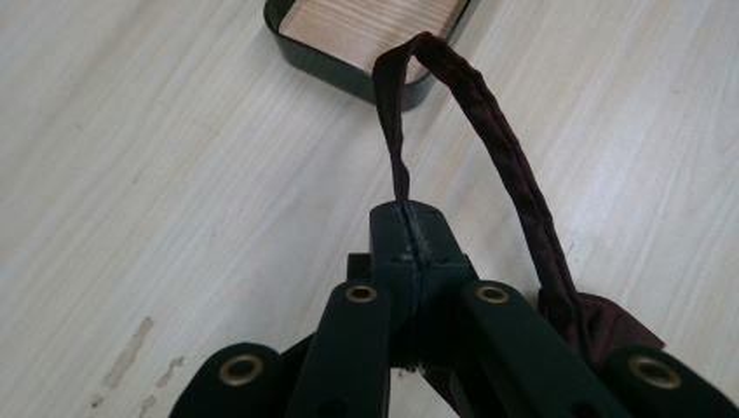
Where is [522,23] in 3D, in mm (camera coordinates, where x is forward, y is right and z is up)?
(228, 92, 113)

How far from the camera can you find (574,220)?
0.202m

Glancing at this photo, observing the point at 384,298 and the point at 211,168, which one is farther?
the point at 211,168

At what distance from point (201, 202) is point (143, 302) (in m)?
0.061

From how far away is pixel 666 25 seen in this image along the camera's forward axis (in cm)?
22.4

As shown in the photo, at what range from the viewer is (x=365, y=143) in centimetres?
21.5

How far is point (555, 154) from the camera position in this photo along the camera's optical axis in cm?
21.0

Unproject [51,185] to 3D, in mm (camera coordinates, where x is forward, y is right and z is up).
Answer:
(218, -185, 14)

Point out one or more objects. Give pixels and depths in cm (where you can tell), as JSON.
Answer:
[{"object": "tray", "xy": [349, 74], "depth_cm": 20.1}, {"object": "strap", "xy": [513, 175]}]

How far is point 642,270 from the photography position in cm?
19.5

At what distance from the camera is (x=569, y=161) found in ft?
0.684

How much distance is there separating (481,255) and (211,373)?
166 millimetres

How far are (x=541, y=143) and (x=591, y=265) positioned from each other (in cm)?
7.1

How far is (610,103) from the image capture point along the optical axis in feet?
0.705

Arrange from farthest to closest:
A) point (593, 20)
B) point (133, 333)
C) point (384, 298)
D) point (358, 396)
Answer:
point (593, 20), point (133, 333), point (384, 298), point (358, 396)

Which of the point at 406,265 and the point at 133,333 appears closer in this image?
the point at 406,265

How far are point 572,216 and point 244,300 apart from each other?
180mm

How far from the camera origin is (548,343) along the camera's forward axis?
59 millimetres
